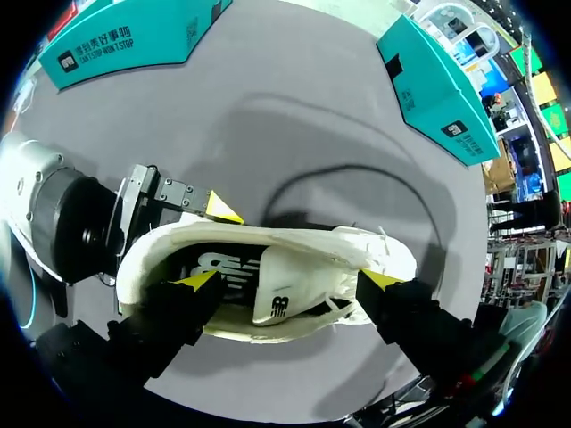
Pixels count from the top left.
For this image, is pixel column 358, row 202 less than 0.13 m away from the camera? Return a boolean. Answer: false
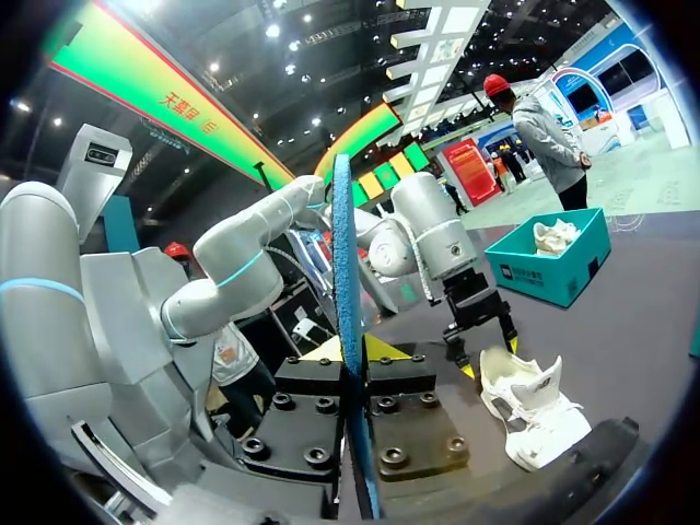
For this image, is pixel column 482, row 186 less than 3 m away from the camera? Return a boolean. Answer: false
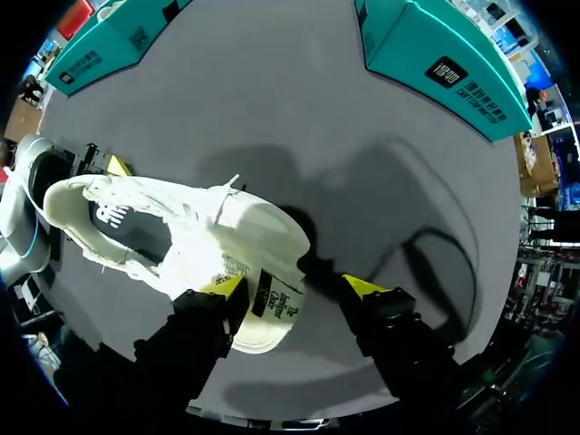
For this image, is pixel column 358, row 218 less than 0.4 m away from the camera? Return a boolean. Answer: true
